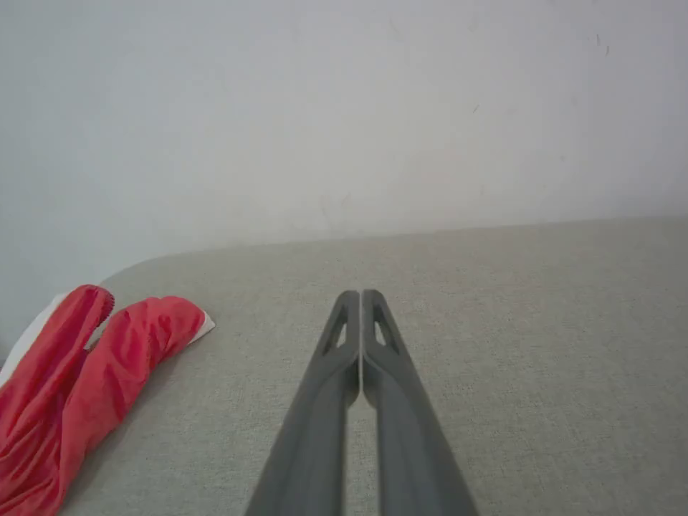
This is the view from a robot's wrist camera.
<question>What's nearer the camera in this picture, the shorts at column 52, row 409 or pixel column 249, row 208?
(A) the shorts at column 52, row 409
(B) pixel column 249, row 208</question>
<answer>A</answer>
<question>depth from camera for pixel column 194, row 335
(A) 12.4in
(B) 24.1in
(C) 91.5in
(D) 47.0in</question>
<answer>A</answer>
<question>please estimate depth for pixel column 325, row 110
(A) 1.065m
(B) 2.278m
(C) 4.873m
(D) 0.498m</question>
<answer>D</answer>
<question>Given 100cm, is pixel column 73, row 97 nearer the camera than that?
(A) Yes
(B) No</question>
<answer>A</answer>
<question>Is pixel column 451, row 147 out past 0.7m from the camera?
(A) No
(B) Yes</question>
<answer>A</answer>
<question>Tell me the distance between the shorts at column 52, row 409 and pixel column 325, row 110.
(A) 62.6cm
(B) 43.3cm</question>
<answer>B</answer>
